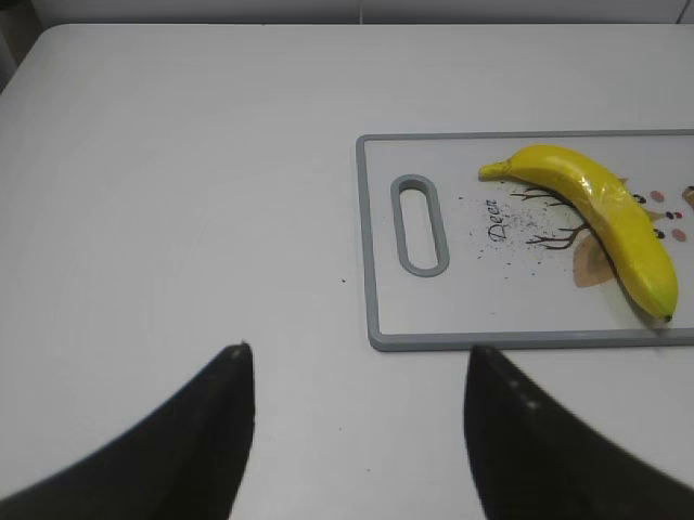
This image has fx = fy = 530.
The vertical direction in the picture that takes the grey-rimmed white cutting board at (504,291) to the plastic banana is up.
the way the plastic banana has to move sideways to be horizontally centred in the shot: left.
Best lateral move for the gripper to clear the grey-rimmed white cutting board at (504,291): left.
